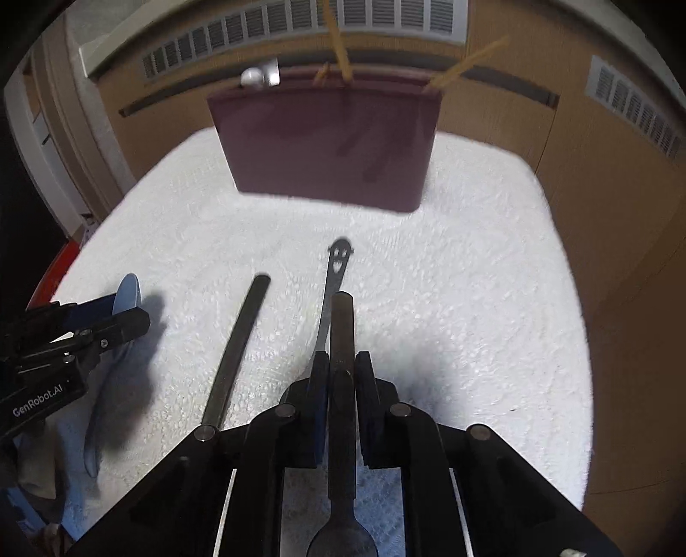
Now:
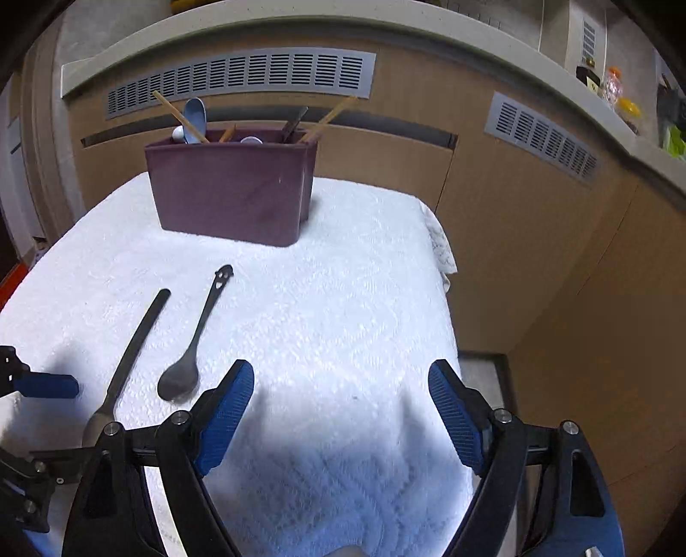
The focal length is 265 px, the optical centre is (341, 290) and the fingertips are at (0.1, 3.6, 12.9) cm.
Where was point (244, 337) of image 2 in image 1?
[386, 340]
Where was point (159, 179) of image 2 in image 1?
[229, 133]
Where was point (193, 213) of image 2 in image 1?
[280, 171]
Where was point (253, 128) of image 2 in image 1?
[352, 72]
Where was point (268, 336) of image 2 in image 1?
[415, 338]
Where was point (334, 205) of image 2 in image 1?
[442, 163]
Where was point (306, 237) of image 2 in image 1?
[428, 201]
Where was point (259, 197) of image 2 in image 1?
[372, 151]
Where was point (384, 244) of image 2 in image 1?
[511, 214]
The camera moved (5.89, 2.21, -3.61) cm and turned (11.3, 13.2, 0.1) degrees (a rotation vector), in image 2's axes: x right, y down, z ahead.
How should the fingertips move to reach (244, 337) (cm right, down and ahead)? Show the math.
Match in image 1: (386, 340)
Lens distortion: too large to triangulate
Estimated depth ≈ 17.1 cm
Right of the camera ≈ -6.6 cm
Down from the camera ≈ 3.2 cm
From the fingertips = (right, down, depth) − fingertips = (-6.6, 3.2, 17.1) − (0.1, 3.6, 12.9) = (-6.7, -0.4, 4.2) cm
Between the fingers? no
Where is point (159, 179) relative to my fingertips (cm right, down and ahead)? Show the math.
Match in image 1: (229, 133)
Lens distortion: too large to triangulate
Estimated depth ≈ 20.7 cm
Right of the camera ≈ -18.8 cm
Down from the camera ≈ -11.4 cm
From the fingertips = (right, down, depth) − fingertips = (-18.8, -11.4, 20.7) − (0.1, 3.6, 12.9) = (-18.9, -15.0, 7.8) cm
Between the fingers? no
